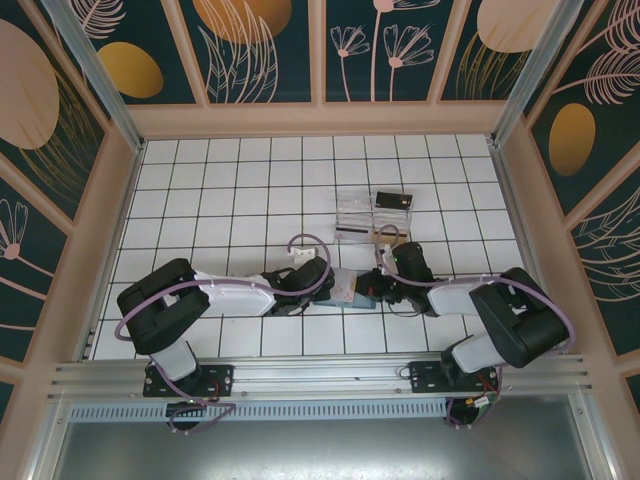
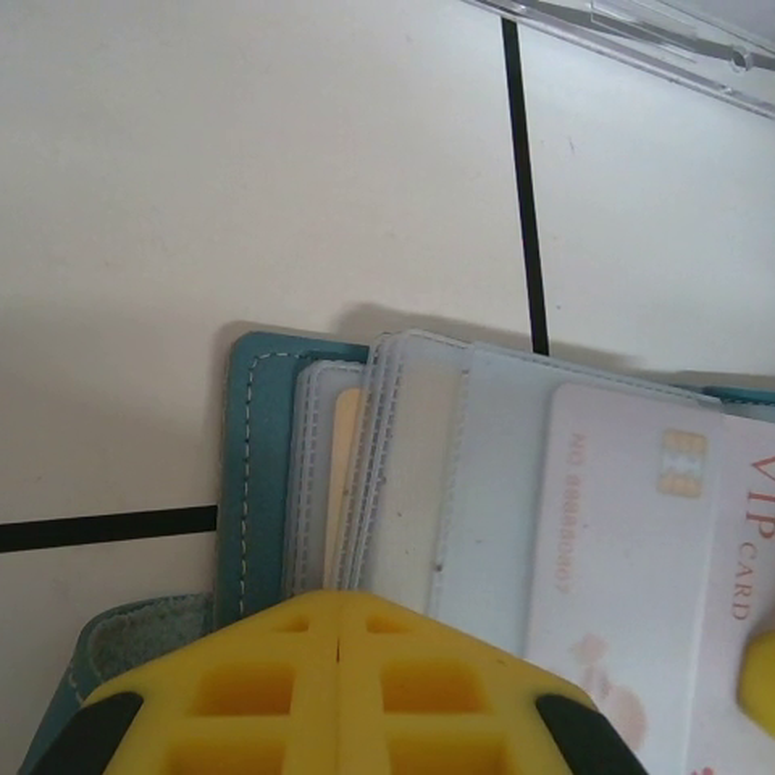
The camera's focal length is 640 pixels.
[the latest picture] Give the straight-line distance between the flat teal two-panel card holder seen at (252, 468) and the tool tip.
2.6 centimeters
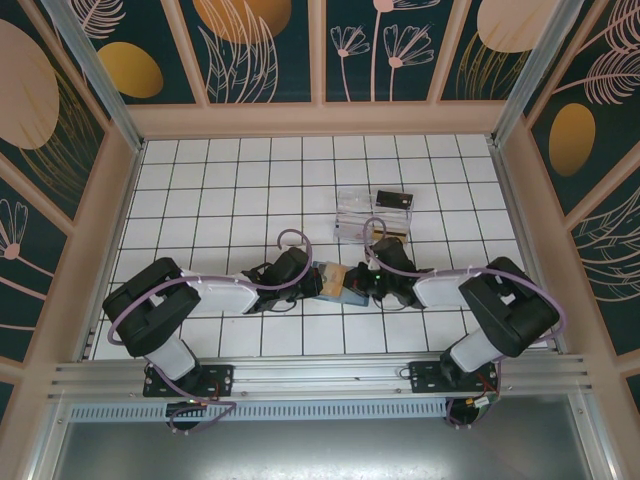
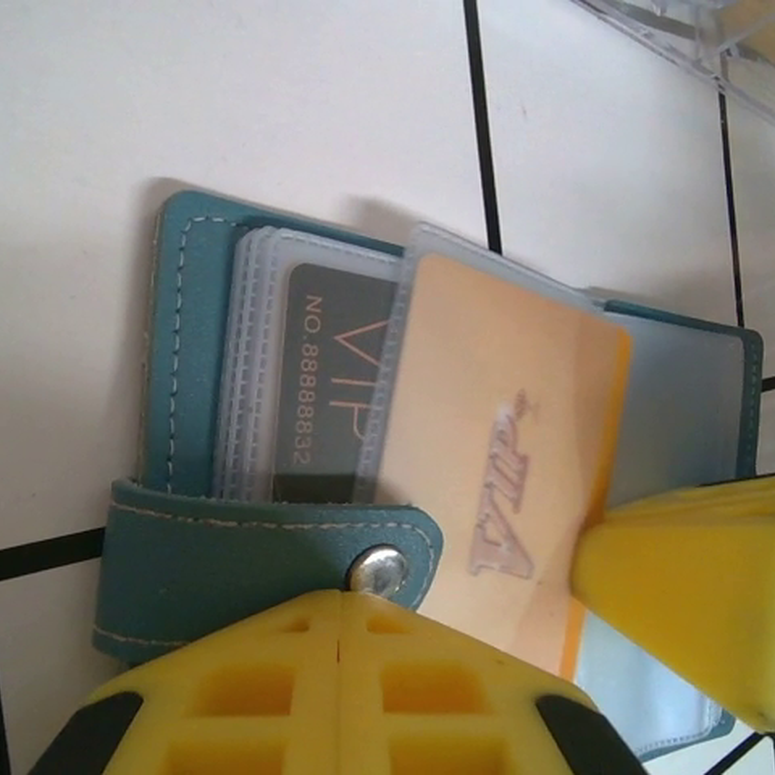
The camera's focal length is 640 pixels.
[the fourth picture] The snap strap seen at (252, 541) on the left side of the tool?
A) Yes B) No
A)
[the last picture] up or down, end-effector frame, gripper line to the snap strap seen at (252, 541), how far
Up 1.8 centimeters
